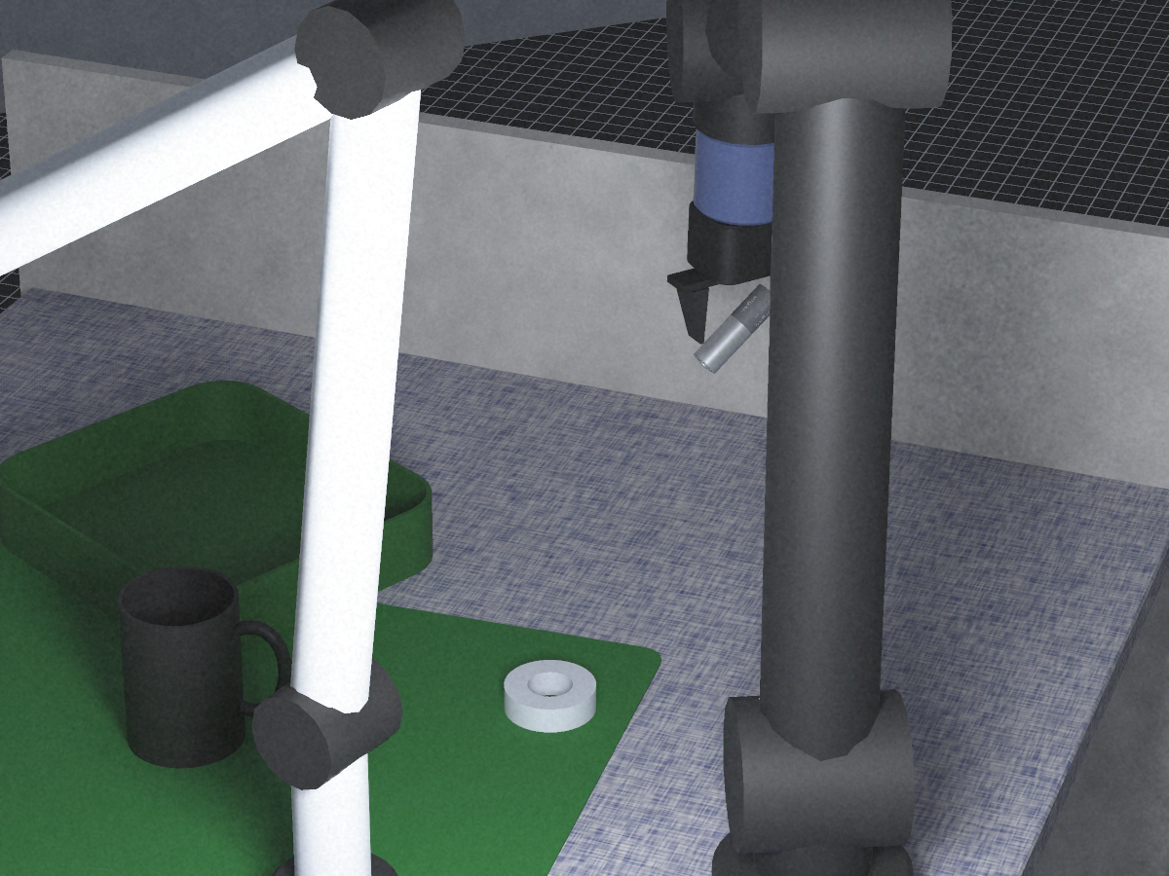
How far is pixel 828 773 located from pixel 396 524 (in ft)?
1.761

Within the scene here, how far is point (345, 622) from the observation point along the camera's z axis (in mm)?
2040

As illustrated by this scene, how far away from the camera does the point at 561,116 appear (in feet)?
16.062

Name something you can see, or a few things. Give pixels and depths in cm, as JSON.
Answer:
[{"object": "battery", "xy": [735, 330], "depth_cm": 244.0}, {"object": "mug", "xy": [187, 666], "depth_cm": 230.1}]

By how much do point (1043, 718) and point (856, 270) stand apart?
0.552 m

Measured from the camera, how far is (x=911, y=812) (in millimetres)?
2118

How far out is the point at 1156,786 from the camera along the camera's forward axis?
2825 millimetres

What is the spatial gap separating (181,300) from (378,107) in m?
1.147

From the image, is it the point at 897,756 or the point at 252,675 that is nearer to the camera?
the point at 897,756

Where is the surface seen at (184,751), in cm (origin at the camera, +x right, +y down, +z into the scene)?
(-27.4, 21.5, 233.3)

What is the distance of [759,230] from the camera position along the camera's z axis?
93.76 inches

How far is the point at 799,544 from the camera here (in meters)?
2.048

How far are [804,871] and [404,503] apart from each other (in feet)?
1.919

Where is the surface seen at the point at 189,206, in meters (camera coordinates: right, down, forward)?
(-0.337, -0.197, 2.910)

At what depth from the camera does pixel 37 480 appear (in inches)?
103.93

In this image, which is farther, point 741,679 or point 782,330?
point 741,679

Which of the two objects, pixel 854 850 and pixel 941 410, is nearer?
pixel 854 850

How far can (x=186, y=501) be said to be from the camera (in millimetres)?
2661
